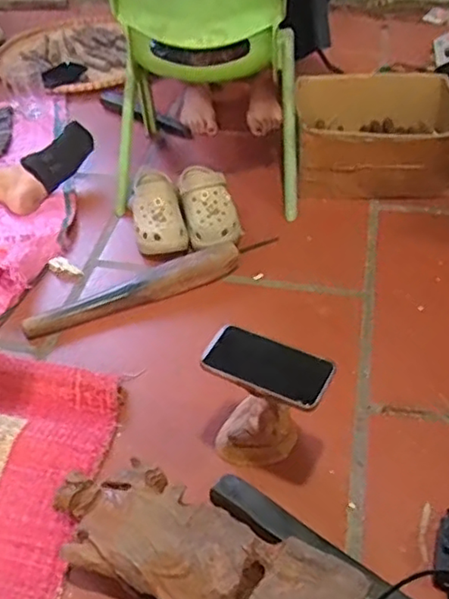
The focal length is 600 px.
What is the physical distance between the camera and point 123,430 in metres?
0.860

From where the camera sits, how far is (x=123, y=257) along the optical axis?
113.2cm

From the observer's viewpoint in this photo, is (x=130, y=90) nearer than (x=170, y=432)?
No

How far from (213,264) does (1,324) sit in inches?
14.95

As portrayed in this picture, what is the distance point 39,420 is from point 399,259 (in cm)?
69.2

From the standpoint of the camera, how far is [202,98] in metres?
1.480

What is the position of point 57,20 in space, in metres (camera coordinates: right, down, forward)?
(-0.552, -0.913, 2.040)

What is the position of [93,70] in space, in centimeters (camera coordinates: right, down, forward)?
(-35.8, -62.0, 167.6)

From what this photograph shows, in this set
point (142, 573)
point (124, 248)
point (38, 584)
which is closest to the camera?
point (142, 573)

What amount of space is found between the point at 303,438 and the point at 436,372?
0.266 meters

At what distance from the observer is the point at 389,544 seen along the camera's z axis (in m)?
0.732

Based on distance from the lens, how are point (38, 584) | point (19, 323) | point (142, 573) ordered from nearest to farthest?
point (142, 573) < point (38, 584) < point (19, 323)

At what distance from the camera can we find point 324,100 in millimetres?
1346

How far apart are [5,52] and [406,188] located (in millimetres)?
1260

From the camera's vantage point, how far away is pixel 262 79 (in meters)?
1.446

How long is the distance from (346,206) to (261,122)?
0.373 meters

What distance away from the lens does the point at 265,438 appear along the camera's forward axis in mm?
787

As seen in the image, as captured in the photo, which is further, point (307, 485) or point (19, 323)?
point (19, 323)

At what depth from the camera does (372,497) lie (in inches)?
30.76

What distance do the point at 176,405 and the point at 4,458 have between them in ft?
0.841

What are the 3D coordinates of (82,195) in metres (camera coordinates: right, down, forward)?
(-0.306, -0.219, 1.299)

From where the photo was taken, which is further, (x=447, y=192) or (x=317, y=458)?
(x=447, y=192)

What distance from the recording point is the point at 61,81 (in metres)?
1.534
